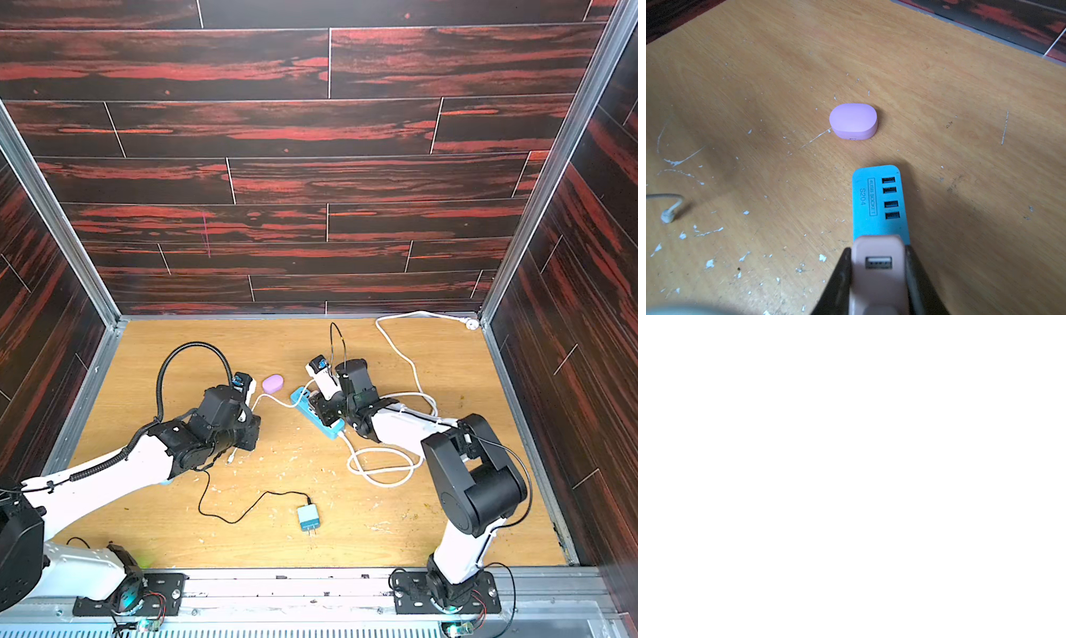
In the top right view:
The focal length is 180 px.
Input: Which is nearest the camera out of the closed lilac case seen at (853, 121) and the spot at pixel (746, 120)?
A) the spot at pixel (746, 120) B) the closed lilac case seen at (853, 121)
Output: B
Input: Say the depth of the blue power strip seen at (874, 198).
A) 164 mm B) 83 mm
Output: A
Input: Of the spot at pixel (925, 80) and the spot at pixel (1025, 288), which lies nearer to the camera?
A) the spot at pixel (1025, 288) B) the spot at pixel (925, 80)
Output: A
